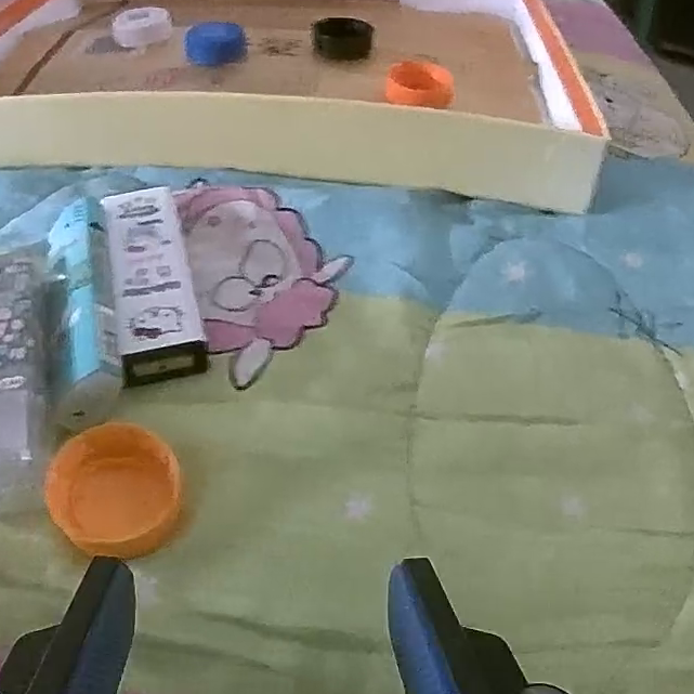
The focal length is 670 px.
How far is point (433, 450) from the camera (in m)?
0.161
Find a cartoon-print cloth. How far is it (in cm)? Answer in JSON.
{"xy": [588, 414], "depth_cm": 16.6}
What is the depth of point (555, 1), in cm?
40.2
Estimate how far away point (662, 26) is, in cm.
158.1
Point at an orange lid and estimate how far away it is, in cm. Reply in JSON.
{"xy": [113, 487], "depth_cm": 15.1}
